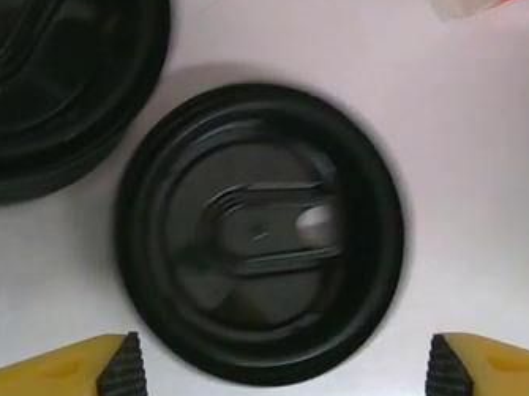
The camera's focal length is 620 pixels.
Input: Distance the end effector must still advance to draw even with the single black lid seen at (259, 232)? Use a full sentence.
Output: The gripper's remaining advance to be level with the single black lid seen at (259, 232) is 10.0 cm.
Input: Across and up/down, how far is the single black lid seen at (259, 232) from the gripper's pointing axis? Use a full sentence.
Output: The alignment correction needed for the single black lid seen at (259, 232) in gripper coordinates is 0.7 cm to the left and 4.5 cm down.
